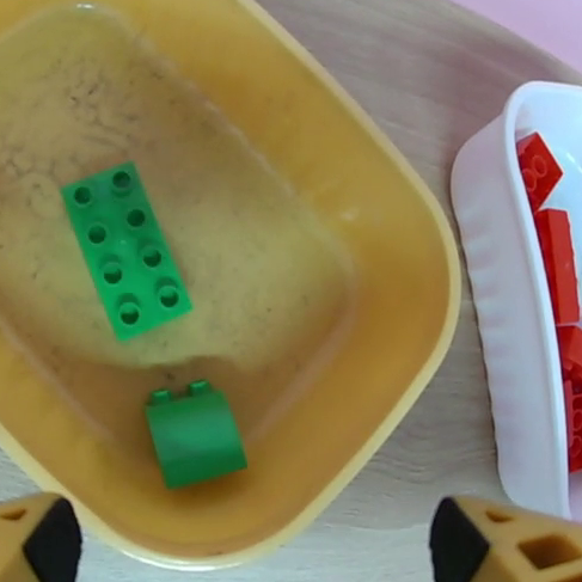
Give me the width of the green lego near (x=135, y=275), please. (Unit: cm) 3.0 centimeters.
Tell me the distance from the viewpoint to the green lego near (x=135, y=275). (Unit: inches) 7.2 inches.
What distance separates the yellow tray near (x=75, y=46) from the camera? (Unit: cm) 20.9 centimeters.
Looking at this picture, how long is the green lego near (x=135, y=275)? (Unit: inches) 2.5 inches.
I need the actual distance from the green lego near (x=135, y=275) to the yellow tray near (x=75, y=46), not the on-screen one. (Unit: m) 0.119 meters.
